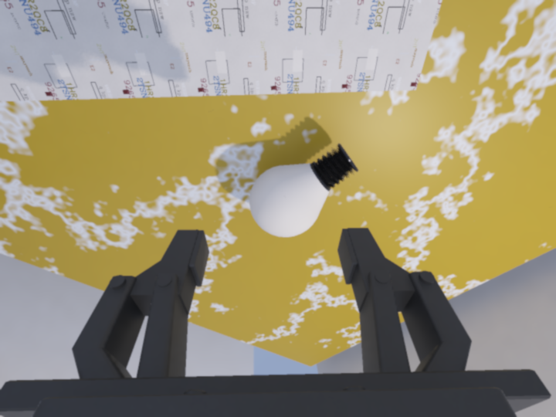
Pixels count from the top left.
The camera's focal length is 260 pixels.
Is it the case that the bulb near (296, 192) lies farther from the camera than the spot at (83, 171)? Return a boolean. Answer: False
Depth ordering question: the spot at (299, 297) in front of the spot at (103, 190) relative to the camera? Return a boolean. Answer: False
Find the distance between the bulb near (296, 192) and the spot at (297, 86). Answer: 7.5 centimetres.
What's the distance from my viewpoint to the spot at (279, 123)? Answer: 19.8 centimetres.
